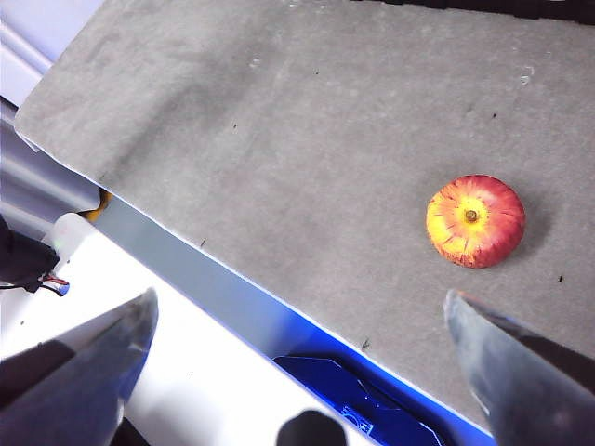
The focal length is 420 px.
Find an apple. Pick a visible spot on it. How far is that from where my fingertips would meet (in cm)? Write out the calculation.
Where the fingertips would meet: at (304, 302), depth ≈ 13.4 cm
Apple: at (476, 214), depth ≈ 31.1 cm
Ahead = object depth - fingertip depth = 31.1 - 13.4 = 17.7 cm
Right of the fingertips ≈ 12.7 cm
Down from the fingertips ≈ -3.1 cm
Distance = √(ahead² + right² + down²) = √(17.7² + 12.7² + (-3.1)²) = 22.0 cm
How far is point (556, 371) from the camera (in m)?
0.086
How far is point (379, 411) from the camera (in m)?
0.942
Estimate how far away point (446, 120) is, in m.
0.423
